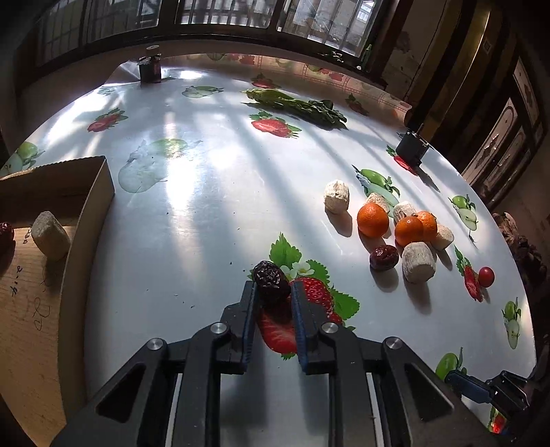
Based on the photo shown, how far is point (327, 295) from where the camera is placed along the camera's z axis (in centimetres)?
13.9

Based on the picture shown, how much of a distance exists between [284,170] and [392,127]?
0.50m

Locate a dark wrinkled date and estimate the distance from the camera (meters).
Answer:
(271, 280), 0.121 meters

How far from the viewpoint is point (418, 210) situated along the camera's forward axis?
0.24 m

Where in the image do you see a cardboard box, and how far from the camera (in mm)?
[93,206], 103 mm

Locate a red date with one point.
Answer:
(6, 232)

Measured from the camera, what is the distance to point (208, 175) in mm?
181

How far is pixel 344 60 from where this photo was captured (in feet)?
3.00

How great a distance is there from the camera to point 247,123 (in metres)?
0.26

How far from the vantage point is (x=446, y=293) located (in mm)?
166

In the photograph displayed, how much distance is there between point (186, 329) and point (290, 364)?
6.3 cm

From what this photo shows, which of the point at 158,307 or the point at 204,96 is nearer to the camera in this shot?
the point at 158,307

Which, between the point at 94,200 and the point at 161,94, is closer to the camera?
the point at 94,200

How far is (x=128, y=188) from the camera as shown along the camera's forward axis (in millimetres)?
152

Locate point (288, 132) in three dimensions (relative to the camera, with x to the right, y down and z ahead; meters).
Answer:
(0.020, -0.139, 0.272)

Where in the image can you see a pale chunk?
(51, 236)

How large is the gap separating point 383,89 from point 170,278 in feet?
4.97

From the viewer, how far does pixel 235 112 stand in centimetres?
28.2

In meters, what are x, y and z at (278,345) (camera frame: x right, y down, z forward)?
(0.002, 0.067, 0.111)

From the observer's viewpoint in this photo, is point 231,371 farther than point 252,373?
No
